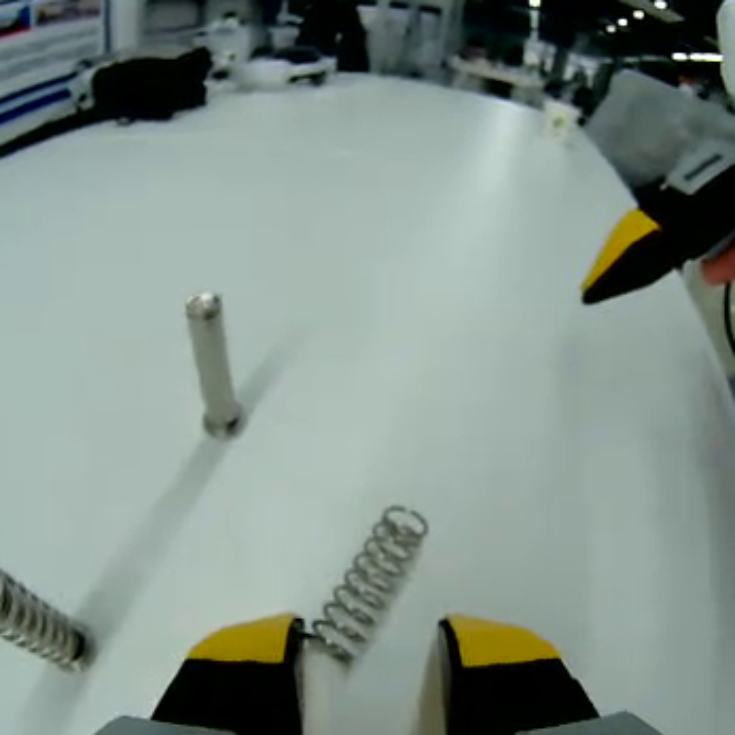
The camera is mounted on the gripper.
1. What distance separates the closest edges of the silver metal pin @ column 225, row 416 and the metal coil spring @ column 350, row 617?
About 6.5 cm
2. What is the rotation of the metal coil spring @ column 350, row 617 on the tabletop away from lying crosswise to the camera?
About 62°
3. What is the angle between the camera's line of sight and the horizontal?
About 42°
